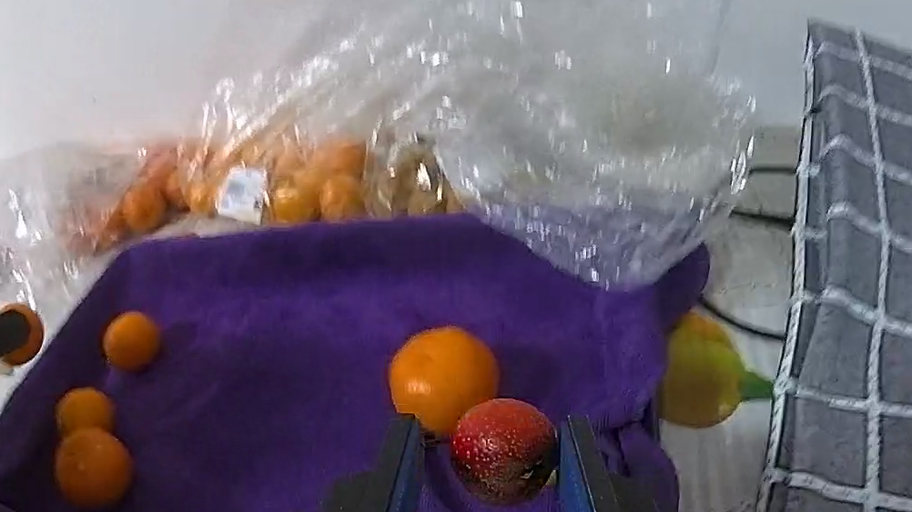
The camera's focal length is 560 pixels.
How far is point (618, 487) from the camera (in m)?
0.09
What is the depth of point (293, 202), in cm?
35.5
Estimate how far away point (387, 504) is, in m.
0.09
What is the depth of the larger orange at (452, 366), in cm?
21.6
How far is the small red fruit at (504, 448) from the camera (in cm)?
11.5
